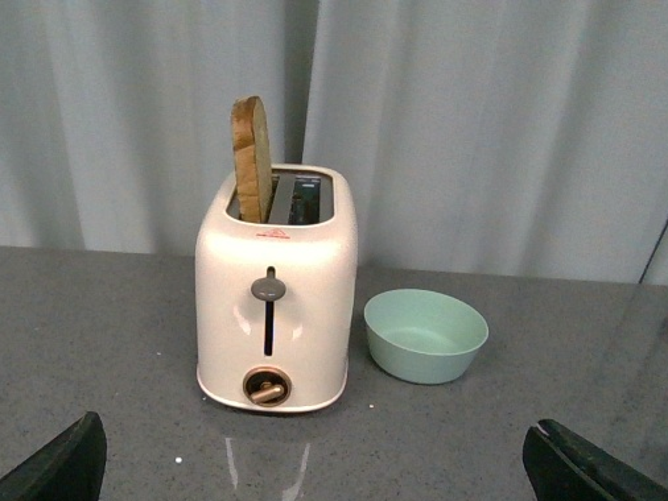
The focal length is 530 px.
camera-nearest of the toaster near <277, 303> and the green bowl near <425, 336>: toaster
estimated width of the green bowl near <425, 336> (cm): 11.3
